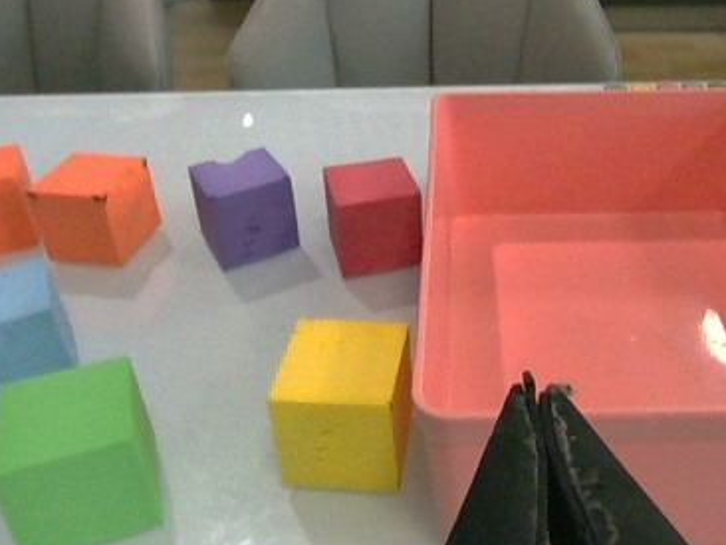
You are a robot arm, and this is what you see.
approach-axis distance from fingertips to the blue block at (6, 331) (centimeters):
27.1
the blue block at (6, 331) sideways correction (centimeters):
left by 25.0
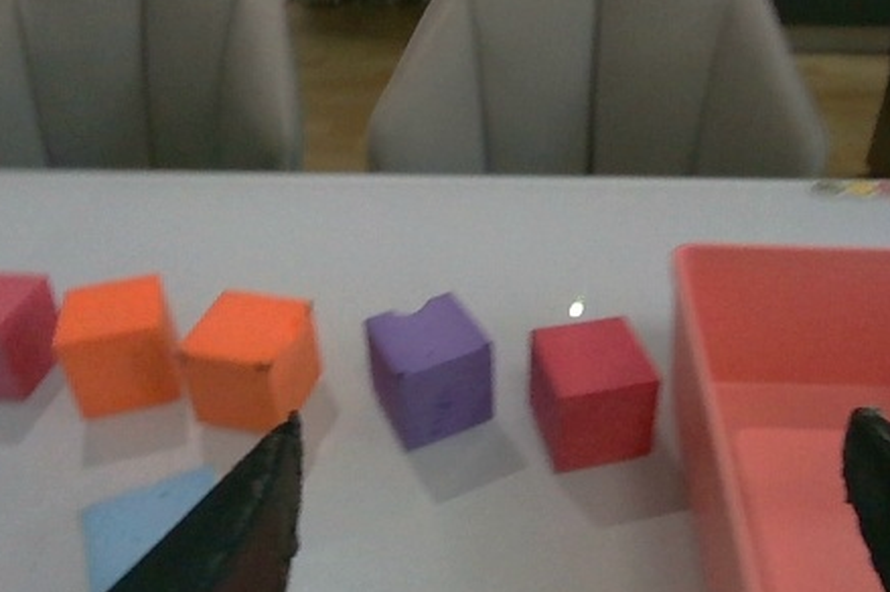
approach-axis distance from fingertips to the blue block at (122, 528) (centimeters):
19.2
the blue block at (122, 528) sideways correction (centimeters):
left by 17.8
